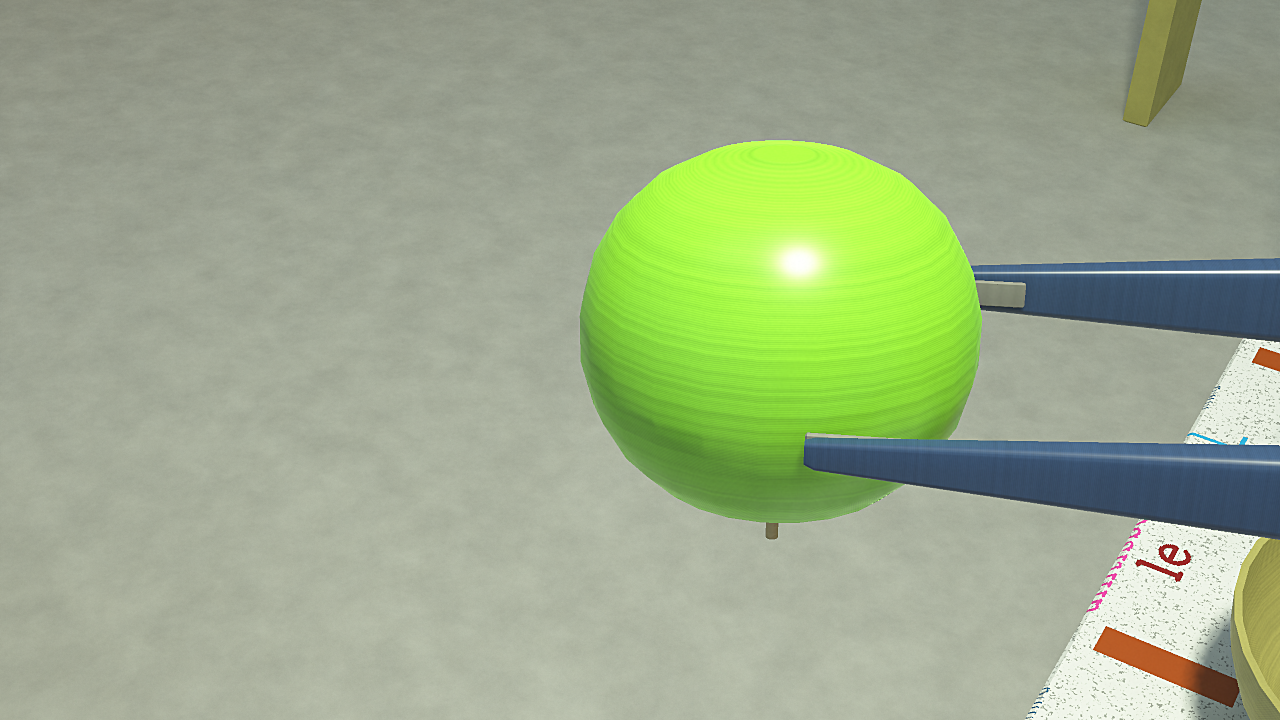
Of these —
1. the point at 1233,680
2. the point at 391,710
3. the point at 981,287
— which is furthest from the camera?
the point at 391,710

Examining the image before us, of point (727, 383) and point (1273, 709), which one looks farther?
point (1273, 709)

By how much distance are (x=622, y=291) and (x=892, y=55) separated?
2854mm

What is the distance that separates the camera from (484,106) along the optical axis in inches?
111.82

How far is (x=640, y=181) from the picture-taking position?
264.8 cm

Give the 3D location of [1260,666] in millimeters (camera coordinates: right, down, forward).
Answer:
(246, 122, 658)

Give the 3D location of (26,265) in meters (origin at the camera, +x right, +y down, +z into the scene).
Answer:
(-0.885, -0.136, 2.394)

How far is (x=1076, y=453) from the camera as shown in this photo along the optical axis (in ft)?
0.883

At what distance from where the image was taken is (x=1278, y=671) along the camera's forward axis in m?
0.666

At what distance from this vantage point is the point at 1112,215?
2607mm

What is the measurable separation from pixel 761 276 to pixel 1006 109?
8.916 ft

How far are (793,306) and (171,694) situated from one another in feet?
5.215

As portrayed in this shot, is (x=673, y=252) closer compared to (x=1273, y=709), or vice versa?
(x=673, y=252)

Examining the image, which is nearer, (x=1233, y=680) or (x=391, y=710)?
(x=1233, y=680)

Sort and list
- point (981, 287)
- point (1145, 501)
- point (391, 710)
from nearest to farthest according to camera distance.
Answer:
1. point (1145, 501)
2. point (981, 287)
3. point (391, 710)

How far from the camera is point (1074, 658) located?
698 mm

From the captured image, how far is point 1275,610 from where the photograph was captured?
0.673 meters

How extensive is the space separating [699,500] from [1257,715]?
379mm

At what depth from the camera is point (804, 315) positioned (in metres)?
0.279

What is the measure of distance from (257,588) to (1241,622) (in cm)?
142.2

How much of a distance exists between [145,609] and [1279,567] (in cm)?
143.1

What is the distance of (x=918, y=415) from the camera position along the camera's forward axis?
0.290m

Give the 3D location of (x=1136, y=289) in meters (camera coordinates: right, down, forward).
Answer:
(0.103, -0.015, 0.343)
